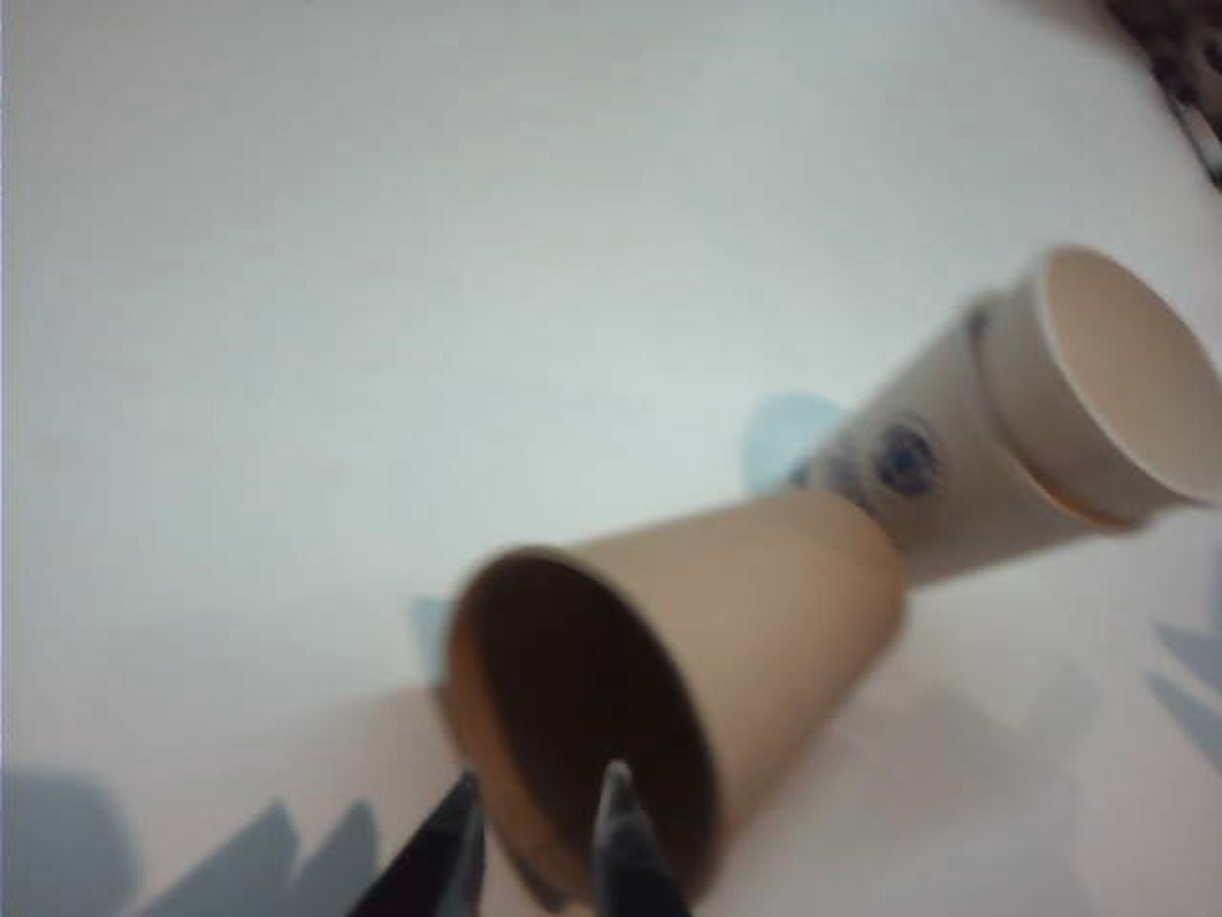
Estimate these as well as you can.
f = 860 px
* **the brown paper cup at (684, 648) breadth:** 64mm
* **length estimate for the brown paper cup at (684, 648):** 92mm
